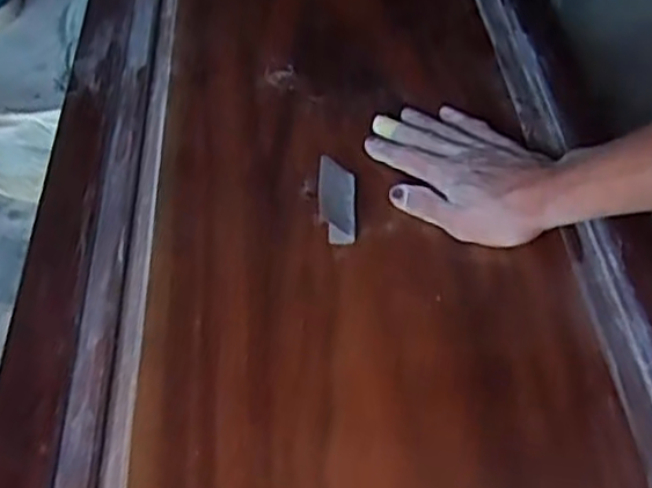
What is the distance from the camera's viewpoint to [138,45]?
78.8cm

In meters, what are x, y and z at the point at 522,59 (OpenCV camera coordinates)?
(0.189, -0.177, 0.750)

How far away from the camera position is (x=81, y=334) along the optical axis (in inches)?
22.26

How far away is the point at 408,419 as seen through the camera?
500mm

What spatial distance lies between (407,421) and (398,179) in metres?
0.220

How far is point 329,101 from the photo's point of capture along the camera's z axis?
73.0 centimetres

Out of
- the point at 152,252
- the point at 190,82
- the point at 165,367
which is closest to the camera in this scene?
the point at 165,367

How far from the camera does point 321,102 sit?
2.393 feet

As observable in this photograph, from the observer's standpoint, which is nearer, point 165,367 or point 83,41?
point 165,367

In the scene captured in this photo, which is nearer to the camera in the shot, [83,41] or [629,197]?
[629,197]

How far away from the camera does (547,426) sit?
0.497 metres

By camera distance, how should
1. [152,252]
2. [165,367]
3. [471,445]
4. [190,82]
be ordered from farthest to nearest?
[190,82] → [152,252] → [165,367] → [471,445]

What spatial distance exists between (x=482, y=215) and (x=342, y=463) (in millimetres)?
209

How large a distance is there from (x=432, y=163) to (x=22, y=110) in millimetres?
728

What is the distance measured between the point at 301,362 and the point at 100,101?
349mm

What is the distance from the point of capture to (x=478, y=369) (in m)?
0.526

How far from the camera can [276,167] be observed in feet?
2.237

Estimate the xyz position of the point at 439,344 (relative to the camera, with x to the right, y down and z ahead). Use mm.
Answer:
(78, 69, 538)

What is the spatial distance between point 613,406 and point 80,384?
350 millimetres

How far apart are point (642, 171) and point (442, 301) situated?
16.2 cm

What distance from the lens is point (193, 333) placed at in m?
0.566

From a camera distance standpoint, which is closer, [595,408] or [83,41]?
[595,408]

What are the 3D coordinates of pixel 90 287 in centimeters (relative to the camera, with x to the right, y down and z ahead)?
(-17.4, 3.2, 59.4)
